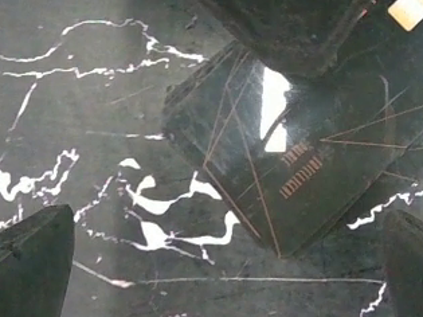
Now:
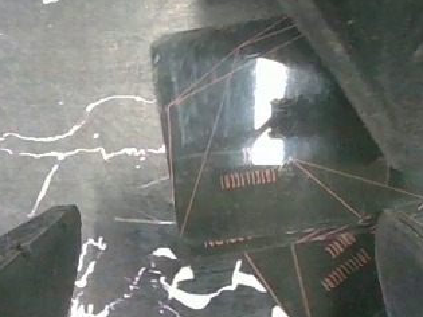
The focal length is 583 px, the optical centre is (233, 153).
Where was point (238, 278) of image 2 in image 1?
[195, 186]
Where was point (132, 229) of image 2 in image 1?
[101, 141]
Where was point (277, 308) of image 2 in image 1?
[230, 213]
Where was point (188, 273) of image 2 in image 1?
[151, 181]
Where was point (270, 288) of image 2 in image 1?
[226, 195]
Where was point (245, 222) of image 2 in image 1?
[198, 130]
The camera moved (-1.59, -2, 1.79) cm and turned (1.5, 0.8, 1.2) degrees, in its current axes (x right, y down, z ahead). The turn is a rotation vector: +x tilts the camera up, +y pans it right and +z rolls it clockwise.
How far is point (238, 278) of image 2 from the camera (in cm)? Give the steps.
Same point in image 1: (195, 186)
Lens distortion: small
Without the rotation = (195, 186) rotated by (-1.5, -0.8, -1.2) degrees = (188, 202)
Disparity in y = 202 − 278 = -76 px
Pixels from centre = 202 − 153 = 49 px
Depth = (focal length × move down − pixels from centre × move ahead) / disparity = (583 × (-2) − 49 × 1.79) / (-76) = (-1166 − 87.71) / (-76) = -1253.71 / (-76) = 16.5 cm
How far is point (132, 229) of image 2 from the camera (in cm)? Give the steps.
Same point in image 1: (101, 141)
Lens distortion: small
Without the rotation = (101, 141) rotated by (-1.5, -0.8, -1.2) degrees = (92, 159)
Disparity in y = 159 − 229 = -70 px
Pixels from centre = 159 − 153 = 6 px
Depth = (focal length × move down − pixels from centre × move ahead) / disparity = (583 × (-2) − 6 × 1.79) / (-70) = (-1166 − 10.74) / (-70) = -1176.74 / (-70) = 16.8 cm
